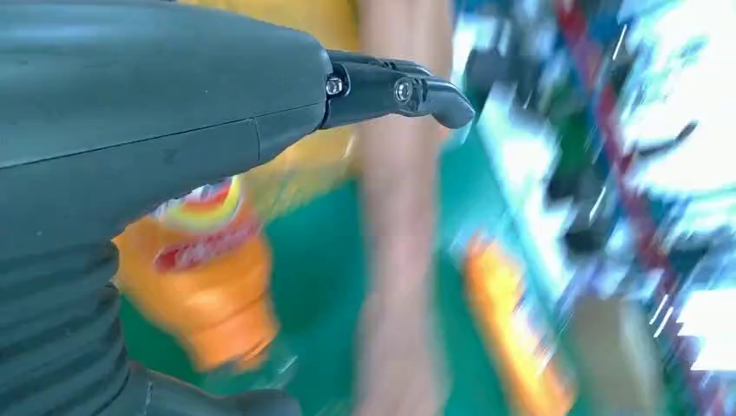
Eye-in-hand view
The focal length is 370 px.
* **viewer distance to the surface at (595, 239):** 83.9 cm
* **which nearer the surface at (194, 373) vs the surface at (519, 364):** the surface at (194, 373)
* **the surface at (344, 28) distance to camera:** 45.5 cm
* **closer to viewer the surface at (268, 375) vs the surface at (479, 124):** the surface at (268, 375)
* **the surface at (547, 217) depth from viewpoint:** 82.9 cm
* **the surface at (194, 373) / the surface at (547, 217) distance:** 78.4 cm
